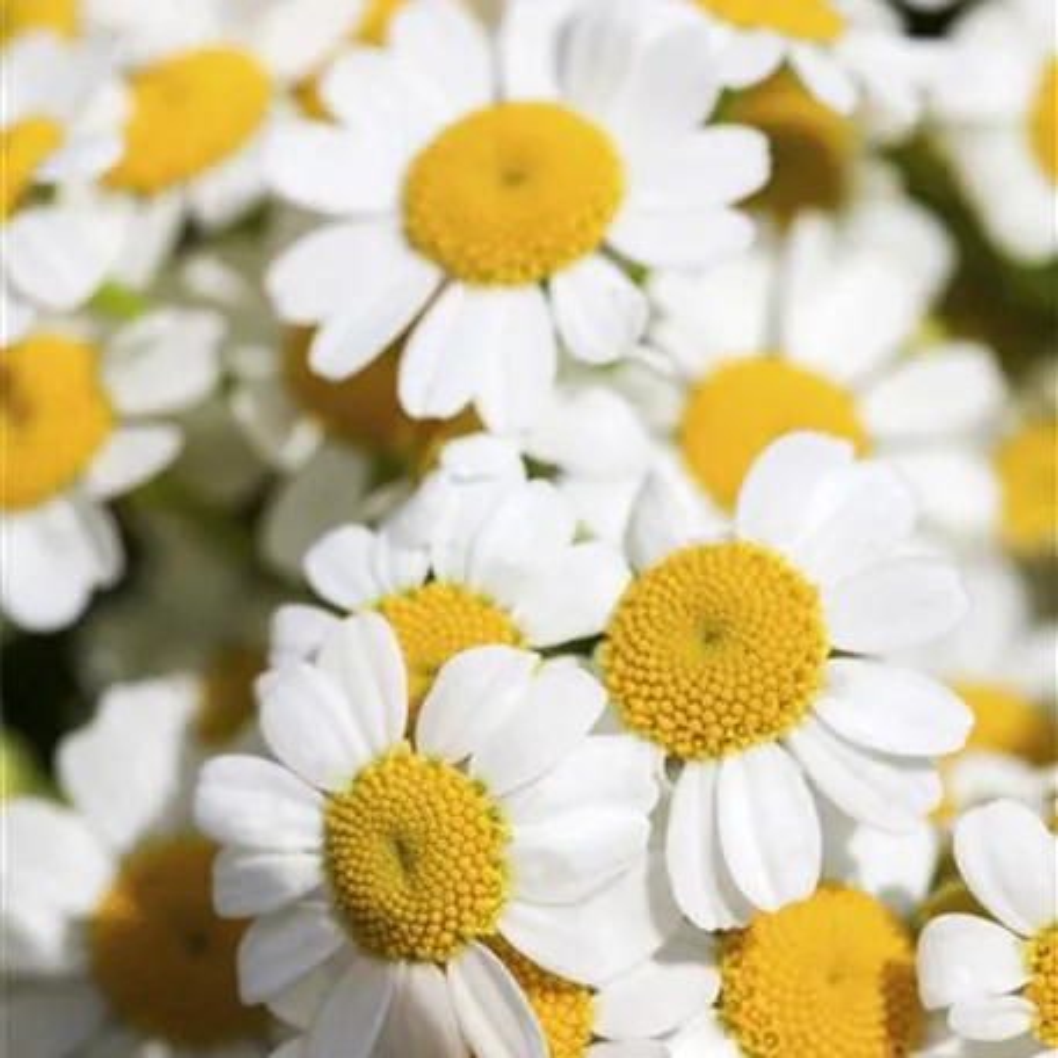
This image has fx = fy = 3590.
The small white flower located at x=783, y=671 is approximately 1.7 cm in width.
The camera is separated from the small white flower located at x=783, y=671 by 12.4 cm.
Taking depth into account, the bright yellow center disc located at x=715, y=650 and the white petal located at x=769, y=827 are 0.7 cm apart.
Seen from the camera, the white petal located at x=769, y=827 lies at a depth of 12.2 cm.
